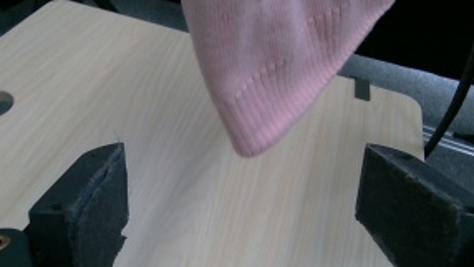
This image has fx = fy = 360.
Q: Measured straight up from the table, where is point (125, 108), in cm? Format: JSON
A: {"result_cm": 0.0}
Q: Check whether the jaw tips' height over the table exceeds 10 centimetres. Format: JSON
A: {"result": true}
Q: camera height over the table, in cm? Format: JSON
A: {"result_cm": 32.2}
